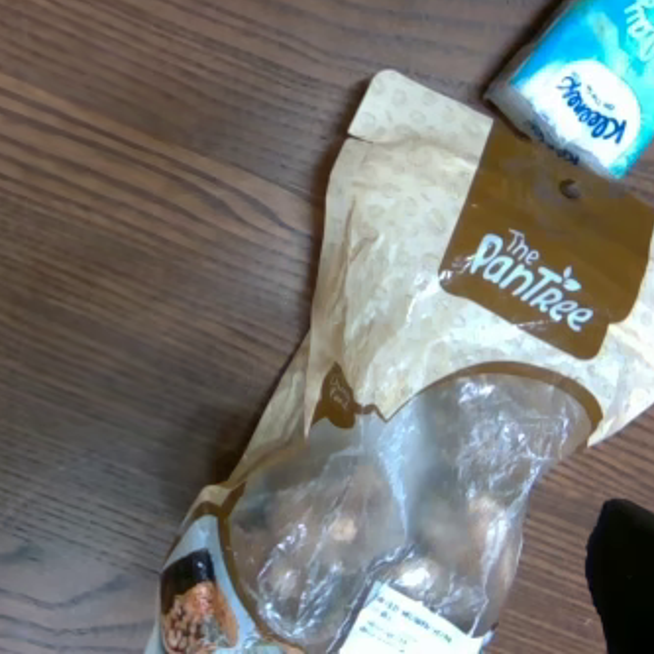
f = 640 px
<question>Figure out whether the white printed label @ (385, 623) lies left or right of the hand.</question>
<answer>right</answer>
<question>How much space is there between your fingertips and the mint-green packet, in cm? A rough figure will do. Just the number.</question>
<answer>21</answer>
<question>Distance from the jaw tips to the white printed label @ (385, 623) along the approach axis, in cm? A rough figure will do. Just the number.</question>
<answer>7</answer>
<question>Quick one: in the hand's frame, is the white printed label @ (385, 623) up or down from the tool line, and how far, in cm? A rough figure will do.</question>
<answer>down: 12</answer>
